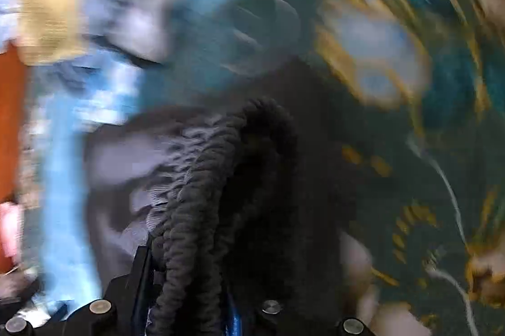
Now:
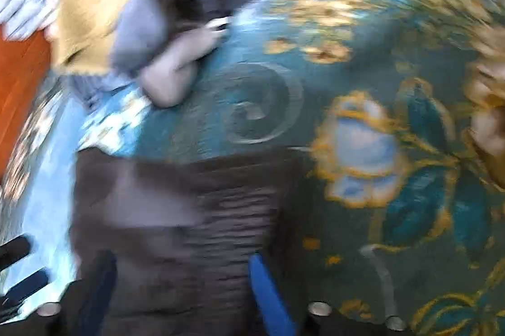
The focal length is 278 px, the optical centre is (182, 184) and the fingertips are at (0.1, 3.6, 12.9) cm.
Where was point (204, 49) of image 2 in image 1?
out of view
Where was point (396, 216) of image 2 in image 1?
[432, 105]
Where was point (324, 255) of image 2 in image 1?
[372, 163]
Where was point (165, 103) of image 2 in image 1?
[154, 58]
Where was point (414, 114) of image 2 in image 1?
out of view
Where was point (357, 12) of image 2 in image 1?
out of view
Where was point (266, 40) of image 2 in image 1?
out of view
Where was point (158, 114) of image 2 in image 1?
[151, 71]
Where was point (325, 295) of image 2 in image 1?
[381, 207]
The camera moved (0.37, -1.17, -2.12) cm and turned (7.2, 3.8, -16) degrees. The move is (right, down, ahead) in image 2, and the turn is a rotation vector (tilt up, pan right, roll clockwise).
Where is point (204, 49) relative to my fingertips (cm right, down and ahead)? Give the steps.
In image 1: out of view, so can't triangulate
Depth ≈ 30.1 cm
Right of the camera ≈ 2.7 cm
Down from the camera ≈ -16.0 cm
From the fingertips = (right, down, depth) - fingertips = (2.7, -16.0, 30.1) - (0.1, 3.6, 12.9) = (2.6, -19.6, 17.2) cm
Between the fingers? no
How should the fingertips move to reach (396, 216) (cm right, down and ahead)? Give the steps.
In image 1: (432, 105)
Lens distortion: too large to triangulate
Depth ≈ 13.1 cm
Right of the camera ≈ 13.0 cm
Down from the camera ≈ 1.9 cm
From the fingertips = (right, down, depth) - fingertips = (13.0, 1.9, 13.1) - (0.1, 3.6, 12.9) = (12.9, -1.7, 0.2) cm
Between the fingers? no
